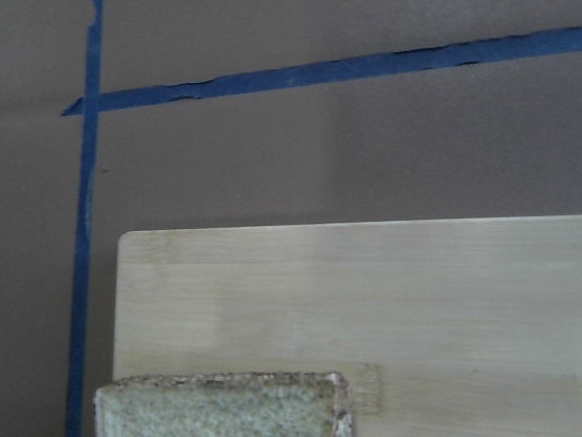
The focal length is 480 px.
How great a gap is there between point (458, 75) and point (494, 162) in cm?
4.1

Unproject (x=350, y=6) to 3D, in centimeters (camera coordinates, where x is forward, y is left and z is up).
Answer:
(22.2, -2.8, 9.8)

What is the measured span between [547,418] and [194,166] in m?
0.181

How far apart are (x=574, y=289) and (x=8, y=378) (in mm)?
273

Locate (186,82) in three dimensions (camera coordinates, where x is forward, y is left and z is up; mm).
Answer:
(245, 53, 69)

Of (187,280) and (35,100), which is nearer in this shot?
(187,280)

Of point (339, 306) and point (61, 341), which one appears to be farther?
point (61, 341)

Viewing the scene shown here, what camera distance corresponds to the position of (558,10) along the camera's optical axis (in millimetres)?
194

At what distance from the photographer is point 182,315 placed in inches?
8.31

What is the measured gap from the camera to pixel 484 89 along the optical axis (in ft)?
0.653

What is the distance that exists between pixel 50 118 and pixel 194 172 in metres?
0.101

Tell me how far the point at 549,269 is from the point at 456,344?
0.043 meters

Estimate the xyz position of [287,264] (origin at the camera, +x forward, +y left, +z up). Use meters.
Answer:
(0.202, 0.001, -0.019)

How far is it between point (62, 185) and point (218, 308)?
0.122 metres

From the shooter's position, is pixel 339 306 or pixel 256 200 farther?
pixel 256 200

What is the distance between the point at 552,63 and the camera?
192 millimetres

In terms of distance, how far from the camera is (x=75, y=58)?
0.269 meters

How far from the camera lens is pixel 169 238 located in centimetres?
21.9

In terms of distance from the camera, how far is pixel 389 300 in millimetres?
187

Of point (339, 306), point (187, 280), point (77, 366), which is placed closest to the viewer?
point (339, 306)

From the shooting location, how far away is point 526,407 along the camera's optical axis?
16.7 cm

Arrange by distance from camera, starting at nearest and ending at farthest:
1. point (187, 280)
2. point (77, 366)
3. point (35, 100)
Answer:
point (187, 280) → point (77, 366) → point (35, 100)

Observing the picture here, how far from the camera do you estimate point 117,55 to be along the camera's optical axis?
0.260 metres
